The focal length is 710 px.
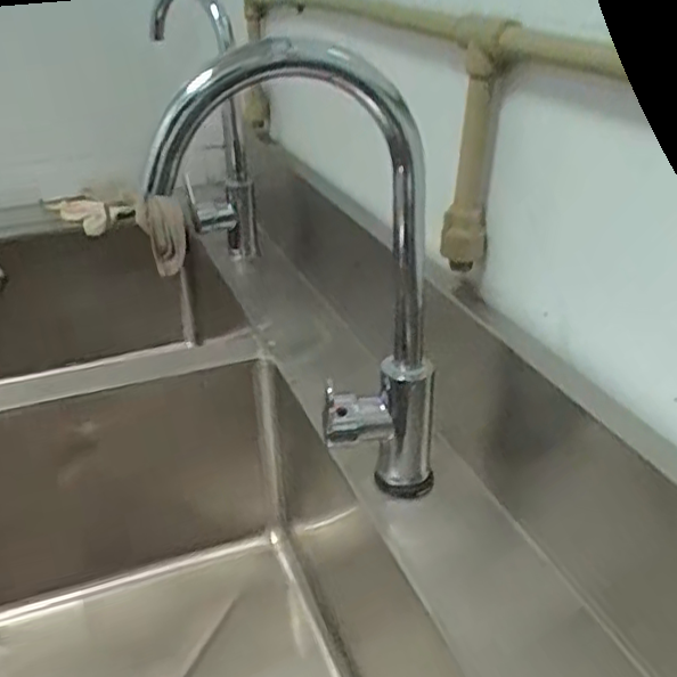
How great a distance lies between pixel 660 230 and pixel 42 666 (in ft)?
2.626

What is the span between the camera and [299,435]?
907 mm

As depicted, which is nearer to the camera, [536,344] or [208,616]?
[536,344]

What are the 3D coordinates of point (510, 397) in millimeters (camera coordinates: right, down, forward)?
(160, 55, 663)

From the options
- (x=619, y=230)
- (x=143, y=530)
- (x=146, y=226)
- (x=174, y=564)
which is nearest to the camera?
(x=619, y=230)

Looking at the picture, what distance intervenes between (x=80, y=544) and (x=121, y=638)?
1.309 ft

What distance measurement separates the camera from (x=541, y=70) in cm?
51.8

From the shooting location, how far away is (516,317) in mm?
623

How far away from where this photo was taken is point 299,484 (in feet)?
3.125

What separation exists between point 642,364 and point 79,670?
0.708m

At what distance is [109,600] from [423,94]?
694 millimetres

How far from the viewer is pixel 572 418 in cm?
68.2

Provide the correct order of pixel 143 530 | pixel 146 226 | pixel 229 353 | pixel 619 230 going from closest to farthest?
pixel 619 230 → pixel 229 353 → pixel 143 530 → pixel 146 226

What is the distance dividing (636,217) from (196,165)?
0.958m

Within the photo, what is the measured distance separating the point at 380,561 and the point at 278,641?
16.5 cm

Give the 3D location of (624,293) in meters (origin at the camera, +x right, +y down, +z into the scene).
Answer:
(0.249, -0.039, 0.620)

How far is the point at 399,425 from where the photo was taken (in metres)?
0.592

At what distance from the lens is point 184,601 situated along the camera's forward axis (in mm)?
860

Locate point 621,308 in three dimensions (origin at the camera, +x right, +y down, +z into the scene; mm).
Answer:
(250, -27, 628)

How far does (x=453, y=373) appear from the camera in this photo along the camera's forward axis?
73.7cm

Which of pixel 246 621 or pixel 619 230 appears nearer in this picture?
pixel 619 230

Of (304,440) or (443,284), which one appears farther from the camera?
(304,440)

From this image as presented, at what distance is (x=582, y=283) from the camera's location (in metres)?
0.613
